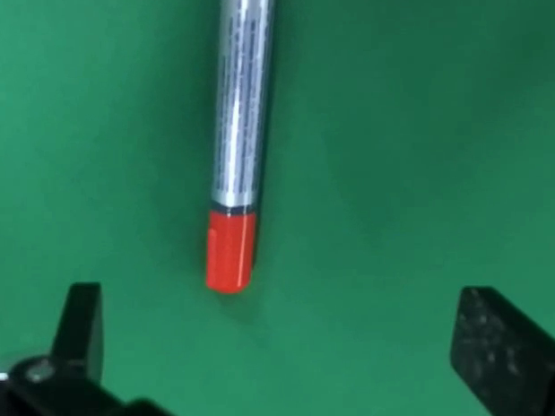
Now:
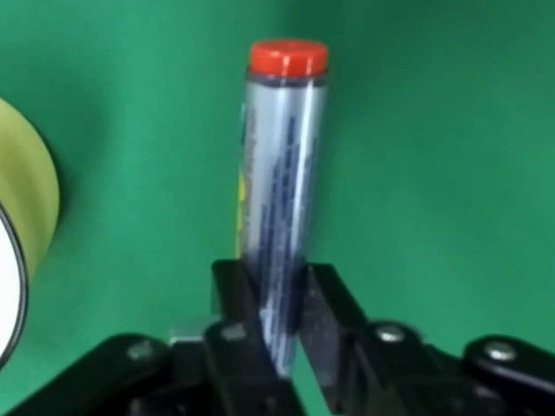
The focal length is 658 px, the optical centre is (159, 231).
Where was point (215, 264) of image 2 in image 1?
moved
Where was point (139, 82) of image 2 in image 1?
out of view
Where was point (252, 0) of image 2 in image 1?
out of view
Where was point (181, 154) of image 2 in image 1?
[27, 39]
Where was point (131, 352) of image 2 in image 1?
on the gripper
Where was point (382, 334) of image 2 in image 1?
on the gripper
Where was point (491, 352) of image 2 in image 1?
on the gripper
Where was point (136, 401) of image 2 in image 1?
on the gripper
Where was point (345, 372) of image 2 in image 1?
on the gripper
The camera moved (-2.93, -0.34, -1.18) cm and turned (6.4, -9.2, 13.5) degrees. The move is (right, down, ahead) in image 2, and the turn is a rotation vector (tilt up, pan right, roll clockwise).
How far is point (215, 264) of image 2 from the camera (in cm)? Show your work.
Match in image 1: it moved, so can't triangulate
Depth ≈ 16.9 cm
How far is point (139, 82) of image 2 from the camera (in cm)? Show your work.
Match in image 1: out of view, so can't triangulate
Depth ≈ 25.0 cm
